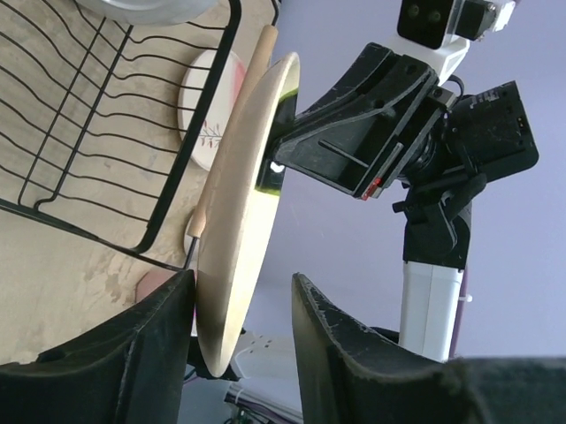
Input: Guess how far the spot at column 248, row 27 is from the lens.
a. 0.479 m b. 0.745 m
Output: b. 0.745 m
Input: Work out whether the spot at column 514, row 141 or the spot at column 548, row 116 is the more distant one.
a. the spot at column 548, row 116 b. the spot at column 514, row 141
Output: a. the spot at column 548, row 116
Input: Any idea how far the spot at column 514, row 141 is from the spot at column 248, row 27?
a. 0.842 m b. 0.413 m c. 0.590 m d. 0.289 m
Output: c. 0.590 m
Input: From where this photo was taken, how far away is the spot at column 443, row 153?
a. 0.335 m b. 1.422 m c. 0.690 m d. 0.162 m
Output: a. 0.335 m
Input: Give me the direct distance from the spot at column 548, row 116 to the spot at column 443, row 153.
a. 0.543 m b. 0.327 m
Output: a. 0.543 m
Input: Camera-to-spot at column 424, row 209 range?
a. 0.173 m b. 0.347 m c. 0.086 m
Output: b. 0.347 m
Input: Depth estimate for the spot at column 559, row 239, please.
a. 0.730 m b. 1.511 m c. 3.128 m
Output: a. 0.730 m
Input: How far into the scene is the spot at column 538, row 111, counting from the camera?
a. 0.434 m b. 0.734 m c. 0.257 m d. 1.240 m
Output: b. 0.734 m
